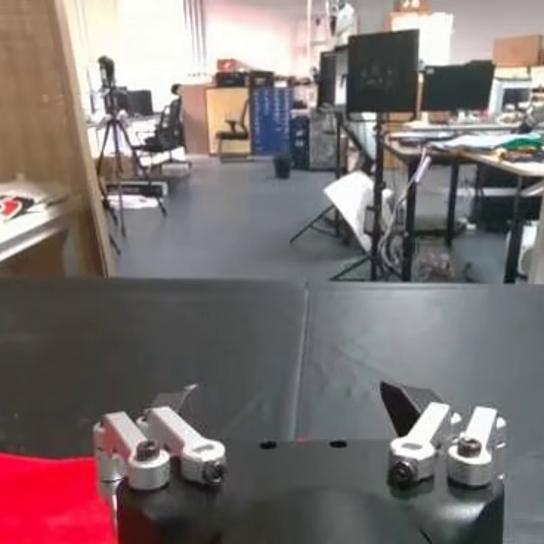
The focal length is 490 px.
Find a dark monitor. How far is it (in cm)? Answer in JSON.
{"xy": [459, 86], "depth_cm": 359.8}
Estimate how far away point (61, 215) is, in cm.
118.5
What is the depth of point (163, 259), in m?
3.376
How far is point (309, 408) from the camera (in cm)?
39.7
